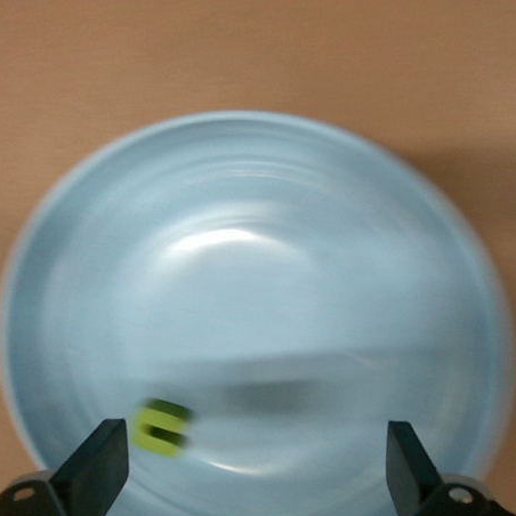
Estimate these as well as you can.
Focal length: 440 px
**Question:** What's the actual width across the yellow-green letter at pixel (x=163, y=426)?
**Answer:** Around 2.4 centimetres, I'd say.

